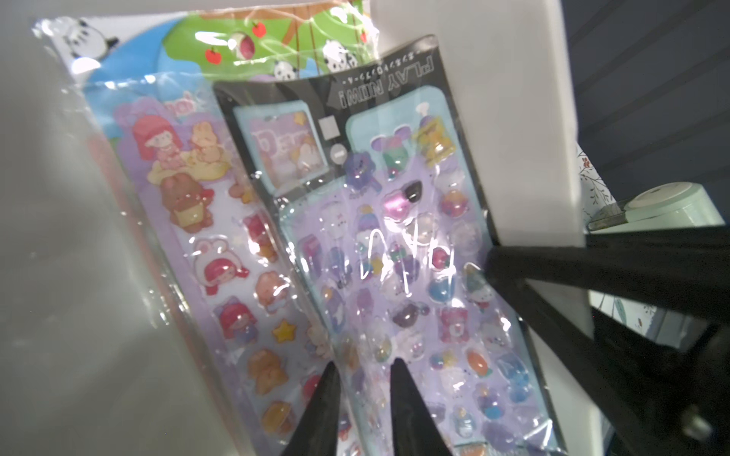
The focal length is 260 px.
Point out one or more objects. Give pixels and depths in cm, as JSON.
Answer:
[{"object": "top sheet", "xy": [395, 256], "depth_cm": 9.8}]

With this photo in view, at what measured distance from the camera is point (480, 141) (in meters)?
0.090

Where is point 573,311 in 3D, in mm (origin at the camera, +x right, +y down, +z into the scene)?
(74, 28, 90)

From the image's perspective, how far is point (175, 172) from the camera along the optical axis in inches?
3.18

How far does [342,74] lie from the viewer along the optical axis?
88 mm

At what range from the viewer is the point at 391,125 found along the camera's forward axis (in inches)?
3.57

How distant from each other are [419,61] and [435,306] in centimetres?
8.6

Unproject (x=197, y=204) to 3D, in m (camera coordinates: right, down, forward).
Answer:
(-0.054, -0.007, 0.083)

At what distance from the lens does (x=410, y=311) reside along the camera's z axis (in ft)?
0.333

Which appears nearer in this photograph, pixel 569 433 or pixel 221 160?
pixel 221 160

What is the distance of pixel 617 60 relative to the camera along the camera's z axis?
32.0 cm

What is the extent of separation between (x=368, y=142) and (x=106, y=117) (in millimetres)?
77

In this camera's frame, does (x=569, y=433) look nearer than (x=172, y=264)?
No

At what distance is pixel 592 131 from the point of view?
0.367m

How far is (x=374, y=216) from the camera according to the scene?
95 millimetres

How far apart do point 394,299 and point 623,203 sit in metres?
0.373

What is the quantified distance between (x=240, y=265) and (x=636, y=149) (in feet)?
1.604
